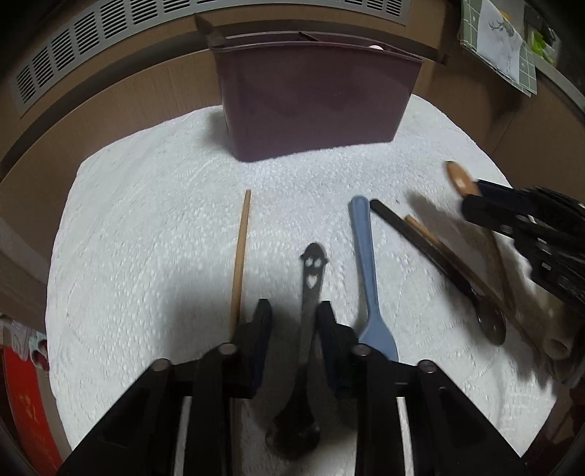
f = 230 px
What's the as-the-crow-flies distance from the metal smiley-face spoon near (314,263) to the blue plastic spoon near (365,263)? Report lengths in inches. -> Around 1.3 inches.
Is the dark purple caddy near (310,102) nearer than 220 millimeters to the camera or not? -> Yes.
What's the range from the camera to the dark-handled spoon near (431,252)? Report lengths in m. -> Around 0.145 meters.
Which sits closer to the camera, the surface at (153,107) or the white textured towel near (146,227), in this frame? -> The white textured towel near (146,227).
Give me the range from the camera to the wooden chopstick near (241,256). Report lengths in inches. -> Around 5.6 inches.
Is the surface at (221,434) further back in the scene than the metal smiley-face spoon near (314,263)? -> No.
